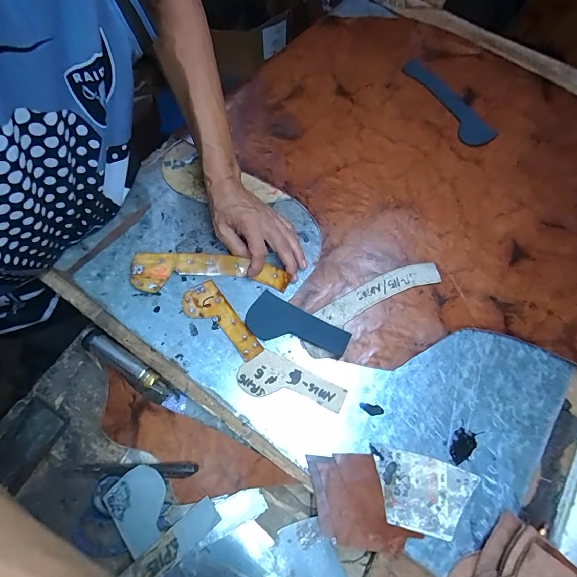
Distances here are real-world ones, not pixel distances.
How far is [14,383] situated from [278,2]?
1920 millimetres

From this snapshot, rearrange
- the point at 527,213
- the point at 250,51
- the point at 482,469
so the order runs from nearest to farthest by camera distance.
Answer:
the point at 482,469 < the point at 527,213 < the point at 250,51

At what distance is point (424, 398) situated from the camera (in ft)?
1.347

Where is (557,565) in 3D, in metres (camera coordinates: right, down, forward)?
(0.245, 0.252, 0.310)

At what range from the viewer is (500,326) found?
44.3 centimetres

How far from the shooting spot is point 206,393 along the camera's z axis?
0.396 meters

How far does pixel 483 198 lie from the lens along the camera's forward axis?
517mm

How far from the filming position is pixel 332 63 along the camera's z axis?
0.630 metres

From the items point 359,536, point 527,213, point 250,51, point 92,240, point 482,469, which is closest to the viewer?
point 359,536

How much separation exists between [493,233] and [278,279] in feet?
1.049

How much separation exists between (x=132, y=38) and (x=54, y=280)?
0.960 ft

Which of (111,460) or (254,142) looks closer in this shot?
(111,460)

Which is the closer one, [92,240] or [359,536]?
[359,536]

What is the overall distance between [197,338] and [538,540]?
401 millimetres

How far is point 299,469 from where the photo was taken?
0.373 meters

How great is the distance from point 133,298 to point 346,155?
379mm

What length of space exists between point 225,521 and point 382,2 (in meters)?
0.925

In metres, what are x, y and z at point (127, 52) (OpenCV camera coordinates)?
(-0.144, -0.210, 0.304)

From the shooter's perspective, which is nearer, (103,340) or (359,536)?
(359,536)

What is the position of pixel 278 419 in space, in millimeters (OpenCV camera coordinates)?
(-12, 150, 391)

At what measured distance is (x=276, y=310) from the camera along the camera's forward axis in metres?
0.437

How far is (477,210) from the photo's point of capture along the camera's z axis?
50.8 cm

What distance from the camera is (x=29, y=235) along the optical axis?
331mm
